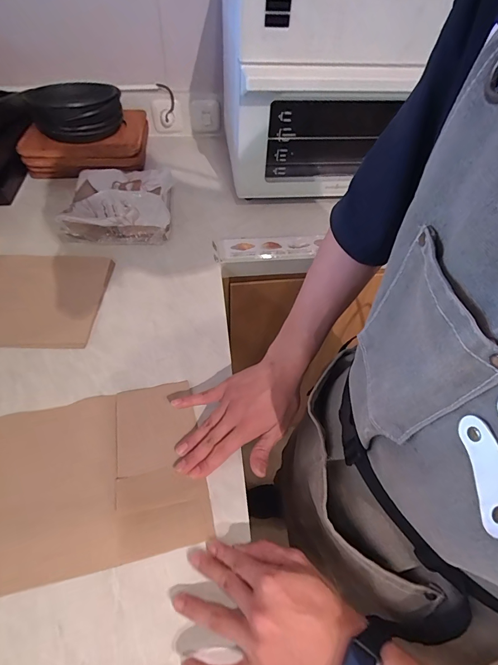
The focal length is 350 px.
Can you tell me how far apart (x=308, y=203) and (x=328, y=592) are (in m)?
0.733

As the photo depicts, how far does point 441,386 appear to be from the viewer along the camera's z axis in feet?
0.674

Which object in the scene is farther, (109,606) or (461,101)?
(109,606)

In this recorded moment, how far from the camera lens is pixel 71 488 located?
0.404 metres

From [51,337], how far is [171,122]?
0.741m

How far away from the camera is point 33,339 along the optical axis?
0.523 metres

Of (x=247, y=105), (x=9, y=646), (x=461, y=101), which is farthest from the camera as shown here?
(x=247, y=105)

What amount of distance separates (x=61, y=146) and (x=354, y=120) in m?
0.650

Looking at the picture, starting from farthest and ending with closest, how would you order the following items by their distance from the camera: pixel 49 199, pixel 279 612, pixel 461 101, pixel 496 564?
pixel 49 199, pixel 279 612, pixel 461 101, pixel 496 564

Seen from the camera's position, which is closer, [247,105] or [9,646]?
[9,646]

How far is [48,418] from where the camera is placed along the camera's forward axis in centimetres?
45.7

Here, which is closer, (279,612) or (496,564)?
(496,564)

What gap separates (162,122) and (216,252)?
53.2 centimetres

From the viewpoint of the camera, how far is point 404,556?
29.3 centimetres

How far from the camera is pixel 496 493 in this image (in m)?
0.185

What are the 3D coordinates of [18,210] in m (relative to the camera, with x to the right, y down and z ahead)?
(-0.504, -0.267, 0.757)

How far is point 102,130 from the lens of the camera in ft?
2.615

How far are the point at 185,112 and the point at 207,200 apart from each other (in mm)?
354

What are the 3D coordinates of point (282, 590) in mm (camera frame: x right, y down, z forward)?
(28, 221, 296)

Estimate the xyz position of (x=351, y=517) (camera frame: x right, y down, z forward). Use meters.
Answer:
(0.100, 0.180, 0.337)

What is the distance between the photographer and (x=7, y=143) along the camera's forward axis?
2.512 ft

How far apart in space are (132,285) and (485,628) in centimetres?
61.1

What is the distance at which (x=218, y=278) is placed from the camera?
655 millimetres
